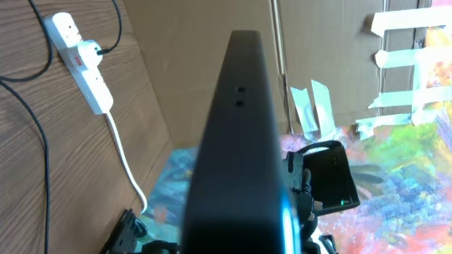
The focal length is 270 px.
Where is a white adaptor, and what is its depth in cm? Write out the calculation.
Position in the image: (77, 50)
Edges: (69, 69), (96, 53)
Size in the image = √((96 − 69)² + (69 − 53)²) = 31 px
Real size ≈ 6.4 cm
Depth = focal length × real size ÷ size in the image = 270 × 6.4 ÷ 31 = 55.7 cm
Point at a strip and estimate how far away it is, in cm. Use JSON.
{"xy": [422, 96], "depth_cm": 89.2}
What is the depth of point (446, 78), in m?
0.859
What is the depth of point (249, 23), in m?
0.814
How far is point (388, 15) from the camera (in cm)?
77.4
